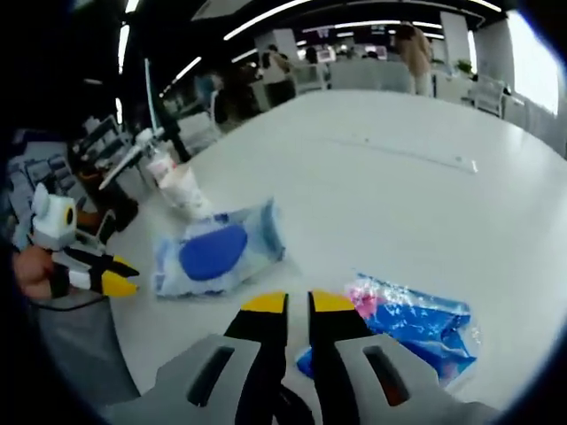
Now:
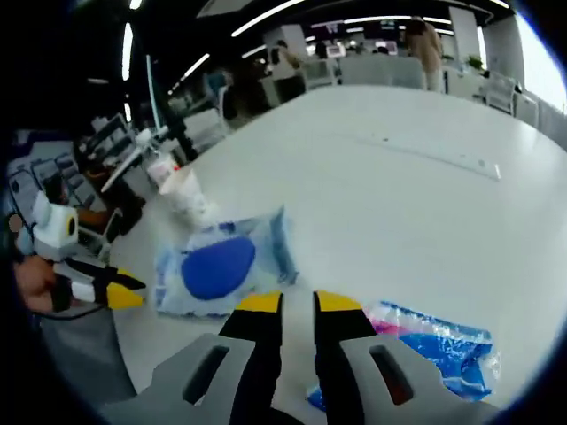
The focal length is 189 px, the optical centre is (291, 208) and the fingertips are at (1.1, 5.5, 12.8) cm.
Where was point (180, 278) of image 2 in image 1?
[178, 264]
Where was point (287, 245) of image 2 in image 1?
[276, 229]
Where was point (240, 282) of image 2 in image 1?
[233, 263]
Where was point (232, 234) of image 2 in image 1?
[226, 223]
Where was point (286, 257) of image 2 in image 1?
[275, 238]
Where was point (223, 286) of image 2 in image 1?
[218, 267]
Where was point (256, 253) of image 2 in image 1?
[248, 239]
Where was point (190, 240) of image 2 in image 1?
[187, 230]
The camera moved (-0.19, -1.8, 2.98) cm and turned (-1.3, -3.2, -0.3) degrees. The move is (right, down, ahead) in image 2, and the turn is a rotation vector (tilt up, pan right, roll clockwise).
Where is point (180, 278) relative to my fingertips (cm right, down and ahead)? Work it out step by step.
In image 1: (178, 264)
Lens distortion: too large to triangulate
Depth ≈ 20.5 cm
Right of the camera ≈ -14.7 cm
Down from the camera ≈ 9.3 cm
Offset = (right, down, depth) - fingertips = (-14.7, 9.3, 20.5) - (1.1, 5.5, 12.8) = (-15.8, 3.8, 7.7) cm
Between the fingers? no
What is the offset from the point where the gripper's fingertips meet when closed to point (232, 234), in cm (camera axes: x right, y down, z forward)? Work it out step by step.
In image 1: (226, 223)
Lens distortion: small
Without the rotation = (226, 223) rotated by (1.3, 3.2, 0.3) degrees = (238, 218)
Shift in y = 218 - 234 = -16 px
Pixels from centre = 218 - 208 = 10 px
Depth = (focal length × move down - pixels from centre × move ahead) / shift = (189 × (-1.8) - 10 × 2.98) / (-16) = (-340.2 - 29.8) / (-16) = -370 / (-16) = 23.1 cm
Right of the camera ≈ -7.5 cm
Down from the camera ≈ 3.3 cm
Offset = (right, down, depth) - fingertips = (-7.5, 3.3, 23.1) - (1.1, 5.5, 12.8) = (-8.6, -2.2, 10.3) cm
Between the fingers? no
